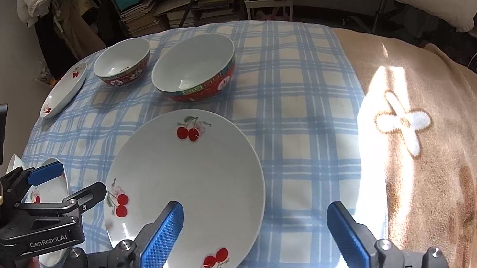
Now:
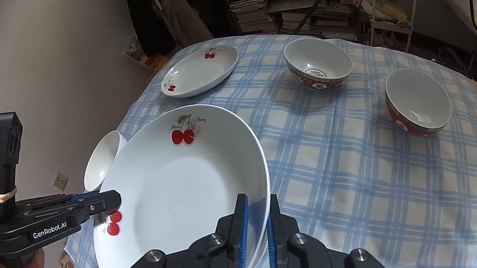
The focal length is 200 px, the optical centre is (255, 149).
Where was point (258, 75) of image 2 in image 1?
[93, 85]
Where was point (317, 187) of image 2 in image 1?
[102, 173]
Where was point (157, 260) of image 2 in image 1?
on the gripper
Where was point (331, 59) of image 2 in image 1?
[140, 54]
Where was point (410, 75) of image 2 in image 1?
[196, 42]
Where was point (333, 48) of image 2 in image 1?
[141, 42]
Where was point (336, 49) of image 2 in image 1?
[143, 42]
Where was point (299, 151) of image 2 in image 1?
[96, 144]
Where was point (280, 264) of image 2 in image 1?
on the gripper
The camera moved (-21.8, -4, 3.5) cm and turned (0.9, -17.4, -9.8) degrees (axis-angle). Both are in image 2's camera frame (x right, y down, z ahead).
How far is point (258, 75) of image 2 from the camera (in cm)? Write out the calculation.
Match in image 1: (93, 85)
Lens distortion: too large to triangulate
Depth by eye ≈ 36.0 cm
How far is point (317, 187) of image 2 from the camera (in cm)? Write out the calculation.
Match in image 1: (102, 173)
Lens distortion: too large to triangulate
Depth by eye ≈ 23.4 cm
